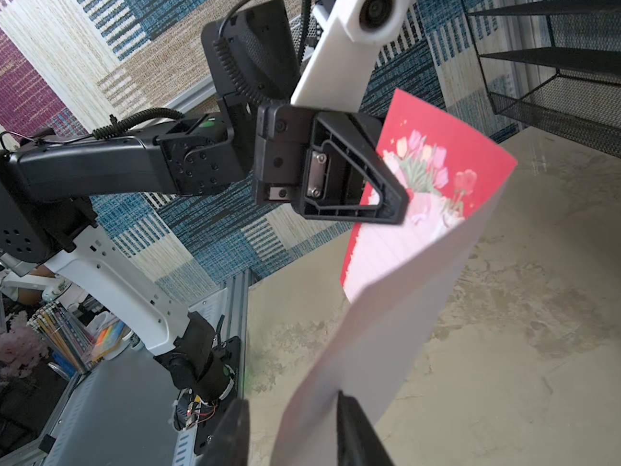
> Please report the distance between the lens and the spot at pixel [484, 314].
440 millimetres
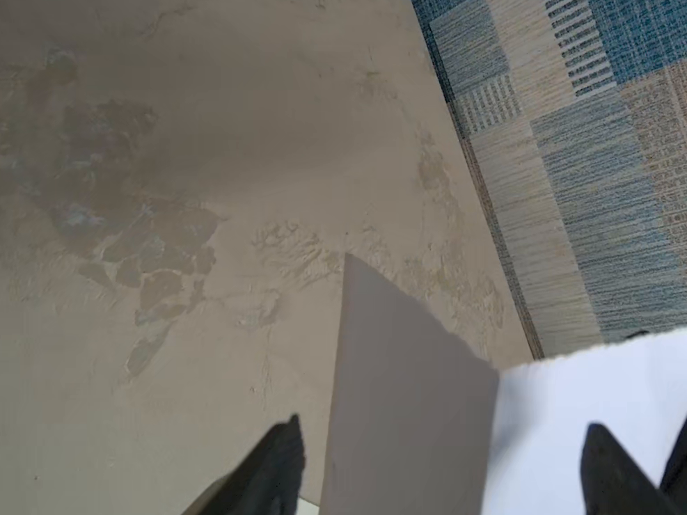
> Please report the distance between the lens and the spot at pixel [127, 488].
325 millimetres
